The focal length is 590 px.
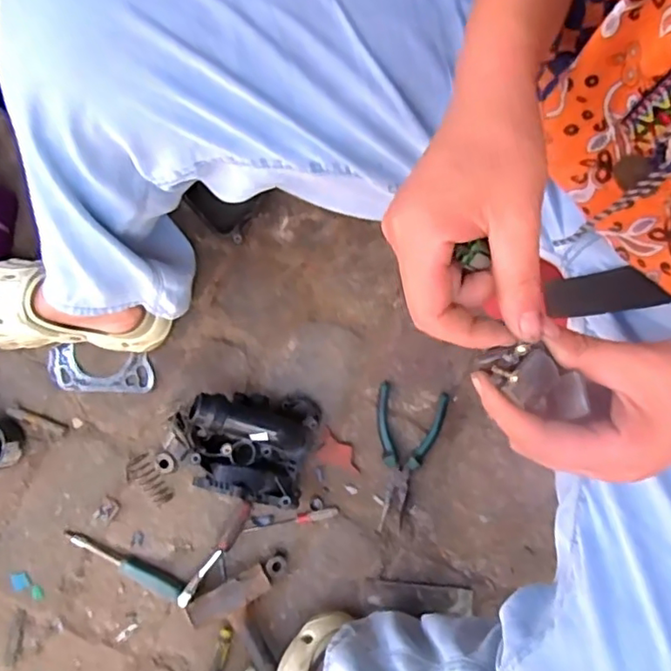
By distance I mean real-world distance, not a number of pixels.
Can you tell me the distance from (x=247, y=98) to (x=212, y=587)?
1.928 feet

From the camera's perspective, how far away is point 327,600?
733mm

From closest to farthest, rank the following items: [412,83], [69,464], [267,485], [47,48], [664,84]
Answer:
[664,84]
[47,48]
[412,83]
[267,485]
[69,464]

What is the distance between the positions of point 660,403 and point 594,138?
0.171 metres

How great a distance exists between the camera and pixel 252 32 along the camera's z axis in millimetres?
363

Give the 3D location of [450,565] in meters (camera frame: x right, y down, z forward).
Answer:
(0.147, 0.296, 0.740)

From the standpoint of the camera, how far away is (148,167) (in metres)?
0.430

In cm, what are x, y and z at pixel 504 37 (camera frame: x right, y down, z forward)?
(8.0, -14.0, 28.1)

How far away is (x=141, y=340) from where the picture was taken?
75.9 cm

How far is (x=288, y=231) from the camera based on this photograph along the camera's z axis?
784 millimetres

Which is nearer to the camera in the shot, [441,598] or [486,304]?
[486,304]

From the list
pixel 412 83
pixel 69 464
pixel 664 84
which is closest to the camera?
pixel 664 84

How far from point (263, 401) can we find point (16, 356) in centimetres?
33.4

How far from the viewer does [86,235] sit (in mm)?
542

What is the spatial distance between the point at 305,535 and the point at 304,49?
1.857ft

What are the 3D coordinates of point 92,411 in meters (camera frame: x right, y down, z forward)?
(-0.309, 0.099, 0.773)

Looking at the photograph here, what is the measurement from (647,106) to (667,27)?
0.164 feet

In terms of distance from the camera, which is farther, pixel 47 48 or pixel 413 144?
pixel 413 144

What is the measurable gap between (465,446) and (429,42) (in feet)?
1.615

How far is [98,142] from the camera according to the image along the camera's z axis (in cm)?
40.4

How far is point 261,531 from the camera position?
0.743m

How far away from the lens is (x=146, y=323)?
74.3 cm

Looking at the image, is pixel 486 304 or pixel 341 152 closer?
pixel 486 304
